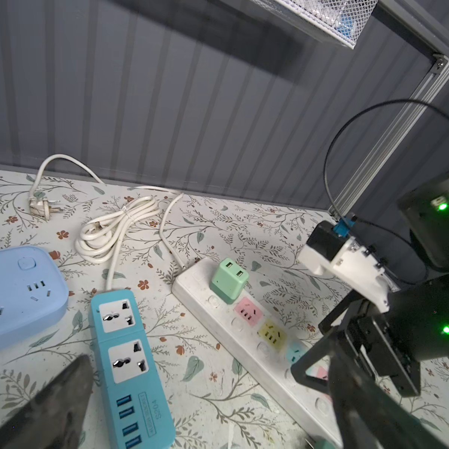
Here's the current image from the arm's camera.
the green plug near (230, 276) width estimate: 4 centimeters
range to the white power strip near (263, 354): 31 centimeters
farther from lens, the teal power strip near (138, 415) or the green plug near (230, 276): The green plug
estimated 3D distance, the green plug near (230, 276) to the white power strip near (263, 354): 10 centimeters
